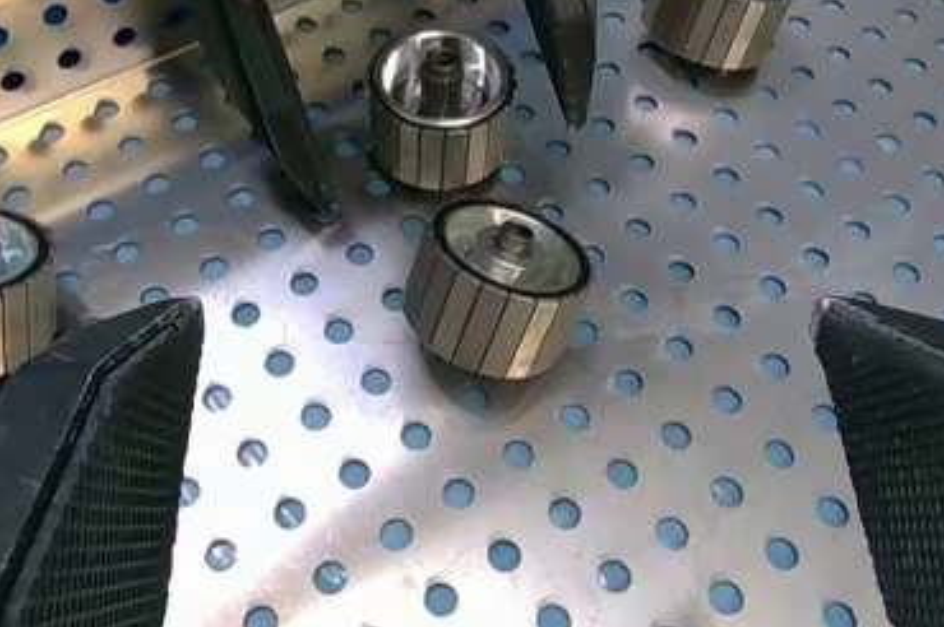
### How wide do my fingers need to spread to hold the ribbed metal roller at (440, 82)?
3.2 centimetres or so.

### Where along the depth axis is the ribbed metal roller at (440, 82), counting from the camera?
Somewhere near 23.1 centimetres.

